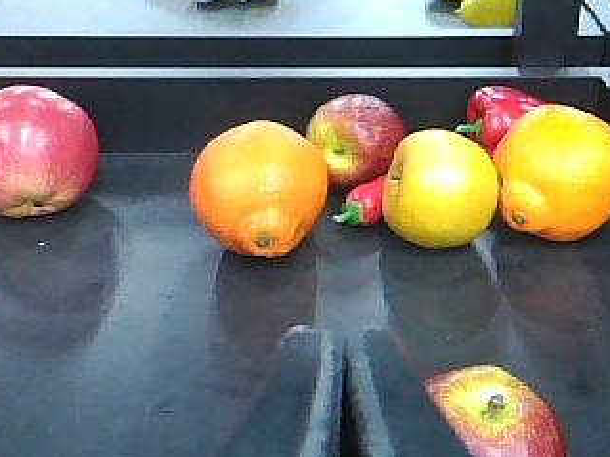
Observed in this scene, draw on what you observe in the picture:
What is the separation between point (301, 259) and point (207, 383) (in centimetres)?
14.5

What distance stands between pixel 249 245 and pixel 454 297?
0.141 m

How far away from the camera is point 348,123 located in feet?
2.362

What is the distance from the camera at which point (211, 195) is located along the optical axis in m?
0.639

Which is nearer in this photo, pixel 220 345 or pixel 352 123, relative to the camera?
pixel 220 345

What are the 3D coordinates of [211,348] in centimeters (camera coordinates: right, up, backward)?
(-5.6, -7.3, -58.2)

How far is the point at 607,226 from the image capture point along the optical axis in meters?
0.689

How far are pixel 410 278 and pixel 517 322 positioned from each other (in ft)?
0.270

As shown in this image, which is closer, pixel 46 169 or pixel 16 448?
pixel 16 448

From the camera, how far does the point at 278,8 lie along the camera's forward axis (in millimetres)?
1168

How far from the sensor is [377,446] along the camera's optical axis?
8.9 centimetres

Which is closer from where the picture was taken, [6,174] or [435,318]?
[435,318]

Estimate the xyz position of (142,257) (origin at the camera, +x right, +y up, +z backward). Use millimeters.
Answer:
(-115, -20, -679)

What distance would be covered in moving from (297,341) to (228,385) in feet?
1.468

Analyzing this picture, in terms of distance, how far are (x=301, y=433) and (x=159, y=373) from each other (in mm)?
484

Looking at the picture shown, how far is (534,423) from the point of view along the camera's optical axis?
1.345 feet

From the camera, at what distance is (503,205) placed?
657 mm

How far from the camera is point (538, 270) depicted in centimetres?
64.4

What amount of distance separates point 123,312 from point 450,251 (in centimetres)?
22.9

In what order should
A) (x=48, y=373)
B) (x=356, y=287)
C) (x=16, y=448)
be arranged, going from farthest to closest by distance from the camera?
(x=356, y=287) > (x=48, y=373) > (x=16, y=448)

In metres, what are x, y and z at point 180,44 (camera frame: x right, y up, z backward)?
(-0.116, 0.173, -0.883)

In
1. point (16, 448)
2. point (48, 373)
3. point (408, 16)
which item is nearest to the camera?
point (16, 448)

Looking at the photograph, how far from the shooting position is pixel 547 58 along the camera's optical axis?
0.805 metres
